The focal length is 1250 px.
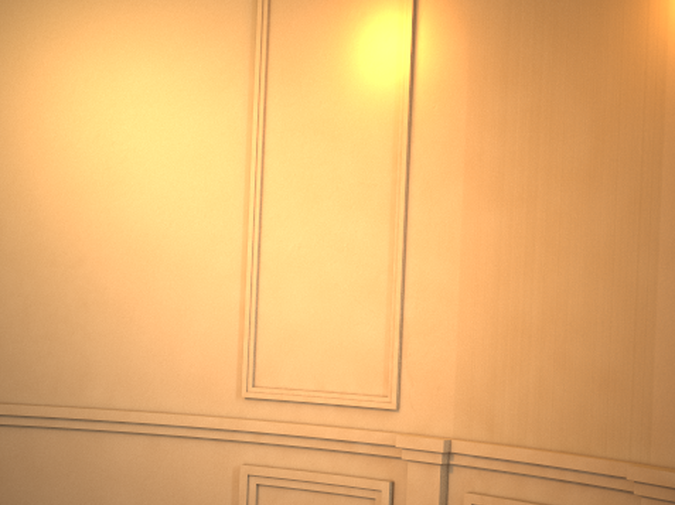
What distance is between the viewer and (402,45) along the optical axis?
15.4 ft

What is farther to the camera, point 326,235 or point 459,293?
point 326,235

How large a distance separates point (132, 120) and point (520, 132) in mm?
1736

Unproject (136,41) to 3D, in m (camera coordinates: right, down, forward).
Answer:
(-0.83, -0.86, 5.25)

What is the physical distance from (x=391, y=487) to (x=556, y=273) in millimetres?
1038

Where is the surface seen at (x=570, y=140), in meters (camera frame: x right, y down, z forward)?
(0.77, -0.37, 4.15)

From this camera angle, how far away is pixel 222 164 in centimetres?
508

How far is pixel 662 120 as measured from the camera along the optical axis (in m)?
3.84

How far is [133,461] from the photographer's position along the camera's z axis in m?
5.13

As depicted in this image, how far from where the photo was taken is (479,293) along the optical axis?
4.39 metres

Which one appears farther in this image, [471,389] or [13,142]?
[13,142]

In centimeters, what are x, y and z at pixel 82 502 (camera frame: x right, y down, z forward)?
(-106, 104, 518)

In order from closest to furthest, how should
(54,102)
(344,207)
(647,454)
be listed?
(647,454) → (344,207) → (54,102)

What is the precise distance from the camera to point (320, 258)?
4.84 metres

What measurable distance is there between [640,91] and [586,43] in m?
0.30

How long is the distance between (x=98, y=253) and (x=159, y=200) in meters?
0.35

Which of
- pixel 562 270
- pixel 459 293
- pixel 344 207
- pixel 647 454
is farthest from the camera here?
pixel 344 207

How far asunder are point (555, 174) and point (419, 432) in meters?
1.06

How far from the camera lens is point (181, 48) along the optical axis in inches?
204

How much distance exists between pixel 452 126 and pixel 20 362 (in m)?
2.10

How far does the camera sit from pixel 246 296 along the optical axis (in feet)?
16.3

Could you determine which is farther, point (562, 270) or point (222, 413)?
point (222, 413)

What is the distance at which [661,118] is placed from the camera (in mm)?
3851
